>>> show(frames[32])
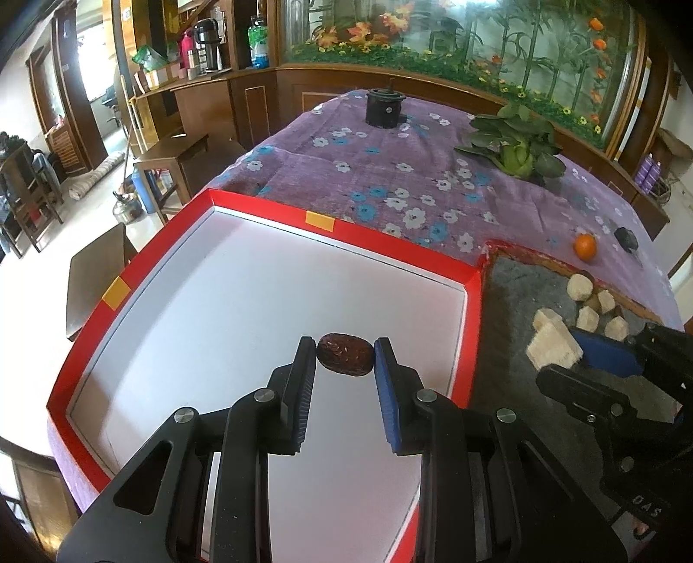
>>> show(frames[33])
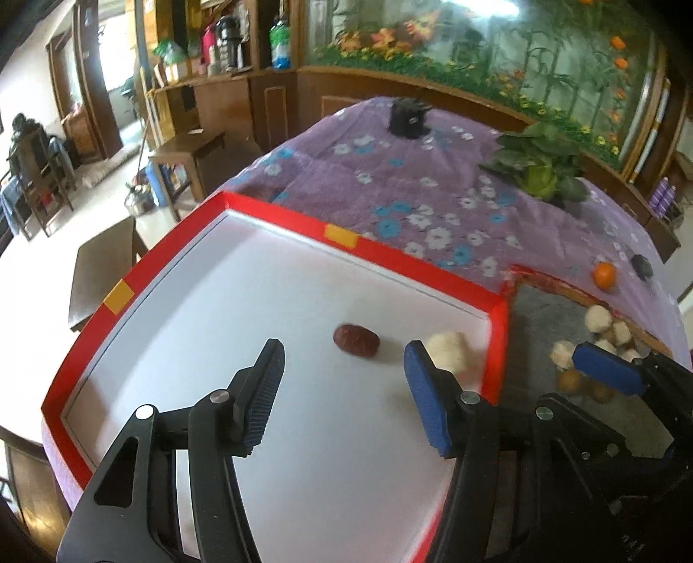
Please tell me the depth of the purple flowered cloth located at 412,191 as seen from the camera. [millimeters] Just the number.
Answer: 286
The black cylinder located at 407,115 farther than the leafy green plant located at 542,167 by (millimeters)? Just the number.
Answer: 81
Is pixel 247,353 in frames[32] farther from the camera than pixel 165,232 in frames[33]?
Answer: nope
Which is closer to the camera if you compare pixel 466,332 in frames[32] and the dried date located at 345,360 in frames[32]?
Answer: dried date located at 345,360 in frames[32]
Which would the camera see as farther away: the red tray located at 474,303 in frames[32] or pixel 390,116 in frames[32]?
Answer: pixel 390,116 in frames[32]
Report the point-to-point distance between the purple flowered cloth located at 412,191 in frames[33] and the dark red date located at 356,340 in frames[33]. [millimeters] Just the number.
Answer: 201
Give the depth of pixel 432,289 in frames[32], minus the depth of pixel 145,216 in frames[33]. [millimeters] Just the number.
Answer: -1141
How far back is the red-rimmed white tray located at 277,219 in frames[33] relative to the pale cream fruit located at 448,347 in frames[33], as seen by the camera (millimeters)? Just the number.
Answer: 72
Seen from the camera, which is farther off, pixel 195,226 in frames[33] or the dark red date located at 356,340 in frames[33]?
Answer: pixel 195,226 in frames[33]
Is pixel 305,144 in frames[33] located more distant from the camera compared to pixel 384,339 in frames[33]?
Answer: yep
